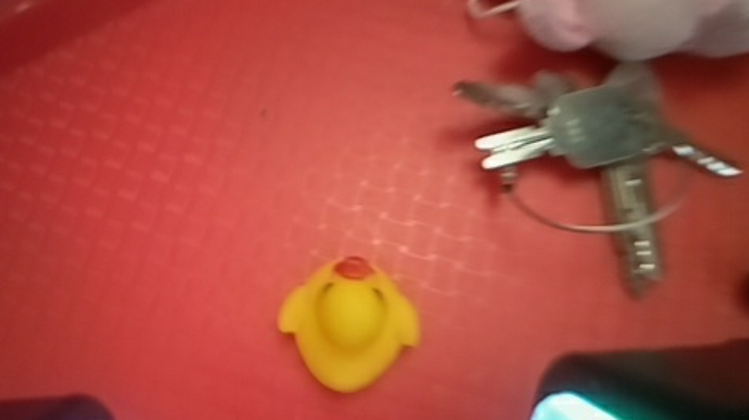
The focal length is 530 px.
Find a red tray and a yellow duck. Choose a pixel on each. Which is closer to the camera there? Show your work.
Red tray: pixel (105, 167), depth: about 15.8 cm
Yellow duck: pixel (352, 323), depth: about 13.1 cm
Comparison: 13.1 < 15.8
Closer to the camera: yellow duck
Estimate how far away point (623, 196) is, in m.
0.151
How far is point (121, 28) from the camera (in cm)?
16.8
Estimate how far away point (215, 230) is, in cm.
15.4
